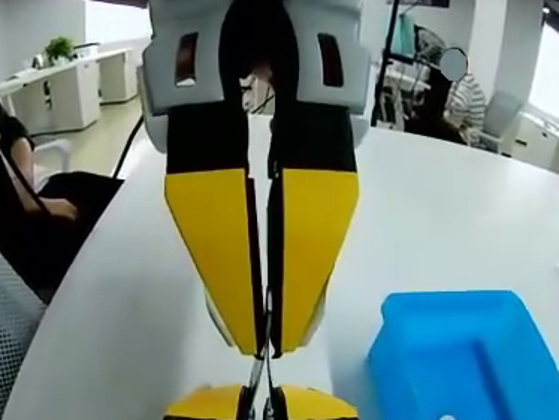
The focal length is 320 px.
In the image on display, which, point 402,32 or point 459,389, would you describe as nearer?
point 459,389

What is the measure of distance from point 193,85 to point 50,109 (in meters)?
3.65

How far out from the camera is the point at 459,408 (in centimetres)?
15.5

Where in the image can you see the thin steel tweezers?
(256, 378)

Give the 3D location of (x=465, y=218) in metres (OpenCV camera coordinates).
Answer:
(0.253, 0.006, 0.376)

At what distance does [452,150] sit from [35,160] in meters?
1.22

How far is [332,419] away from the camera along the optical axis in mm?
75

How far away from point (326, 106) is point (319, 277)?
0.160ft

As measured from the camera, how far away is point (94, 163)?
6.799 ft

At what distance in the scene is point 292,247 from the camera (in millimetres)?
77

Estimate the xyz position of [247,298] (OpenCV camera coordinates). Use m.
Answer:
(-0.008, 0.021, 0.074)

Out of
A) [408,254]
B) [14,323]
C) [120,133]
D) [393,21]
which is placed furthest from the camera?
[120,133]

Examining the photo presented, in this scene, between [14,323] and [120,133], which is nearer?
[14,323]

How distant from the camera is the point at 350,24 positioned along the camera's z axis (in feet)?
0.33

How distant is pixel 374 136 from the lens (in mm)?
613

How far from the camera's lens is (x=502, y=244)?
1.103ft

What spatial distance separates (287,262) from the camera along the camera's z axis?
77mm

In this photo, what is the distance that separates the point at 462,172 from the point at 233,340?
0.59 meters
